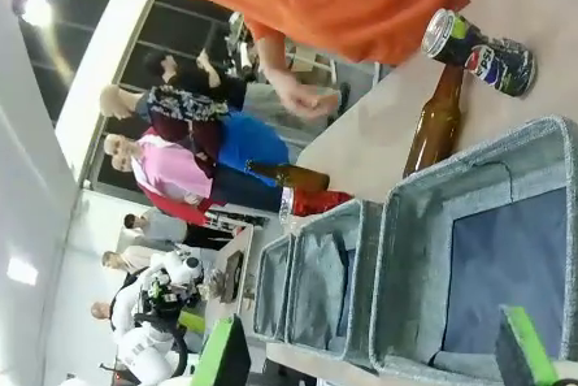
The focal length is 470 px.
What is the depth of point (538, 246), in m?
0.437
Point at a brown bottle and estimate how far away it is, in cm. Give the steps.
Location: (434, 137)
Edge pixels: (420, 119), (456, 129)
Apparent size = sqrt((456 - 420)^2 + (129 - 119)^2) = 37 px
Actual size ≈ 5.1 cm
Depth = focal length * actual size / apparent size = 470 * 5.1 / 37 = 64.8 cm
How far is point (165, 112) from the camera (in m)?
2.125
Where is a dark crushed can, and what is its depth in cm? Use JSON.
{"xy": [504, 64], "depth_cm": 50.0}
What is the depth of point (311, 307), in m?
0.832
